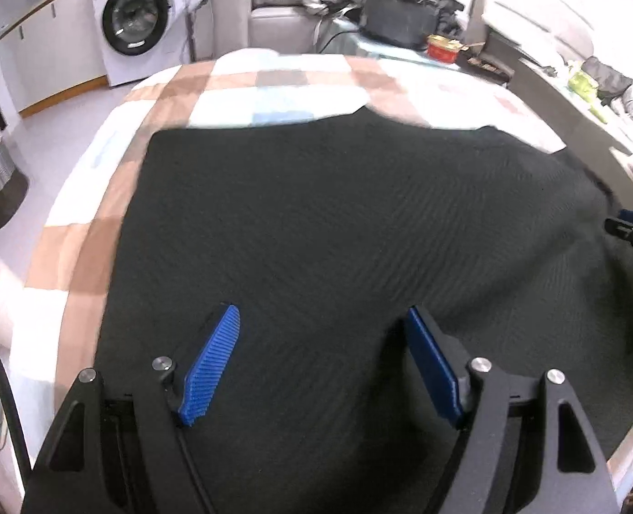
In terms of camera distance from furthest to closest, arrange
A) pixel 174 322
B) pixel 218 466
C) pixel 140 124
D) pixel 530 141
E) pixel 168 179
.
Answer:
pixel 530 141 > pixel 140 124 > pixel 168 179 > pixel 174 322 > pixel 218 466

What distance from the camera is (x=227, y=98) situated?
0.278m

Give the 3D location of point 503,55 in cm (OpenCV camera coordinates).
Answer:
(150.4, -157.7, 143.7)

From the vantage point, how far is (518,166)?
22.8cm

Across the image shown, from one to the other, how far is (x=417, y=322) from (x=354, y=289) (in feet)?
0.144

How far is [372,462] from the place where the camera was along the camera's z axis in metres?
0.101

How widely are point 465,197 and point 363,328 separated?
134mm

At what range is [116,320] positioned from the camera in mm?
124

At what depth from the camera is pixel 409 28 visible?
2.402 ft

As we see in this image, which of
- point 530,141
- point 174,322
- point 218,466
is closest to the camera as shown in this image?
point 218,466

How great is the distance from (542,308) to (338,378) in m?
0.150

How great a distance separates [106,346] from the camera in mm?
115

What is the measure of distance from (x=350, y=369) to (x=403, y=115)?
280 mm

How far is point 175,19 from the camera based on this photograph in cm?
102.8

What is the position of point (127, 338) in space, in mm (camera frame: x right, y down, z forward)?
(-98, 44, 119)

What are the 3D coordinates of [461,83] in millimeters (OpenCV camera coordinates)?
(265, -311, 391)

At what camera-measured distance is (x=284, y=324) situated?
13.3cm

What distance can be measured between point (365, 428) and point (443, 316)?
0.072 metres

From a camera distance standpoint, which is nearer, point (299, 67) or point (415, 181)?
point (415, 181)

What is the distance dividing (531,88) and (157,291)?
1.130 metres

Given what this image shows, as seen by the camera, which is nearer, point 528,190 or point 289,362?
point 289,362

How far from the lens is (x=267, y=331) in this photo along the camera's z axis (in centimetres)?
13.1

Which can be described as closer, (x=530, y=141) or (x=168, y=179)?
(x=168, y=179)
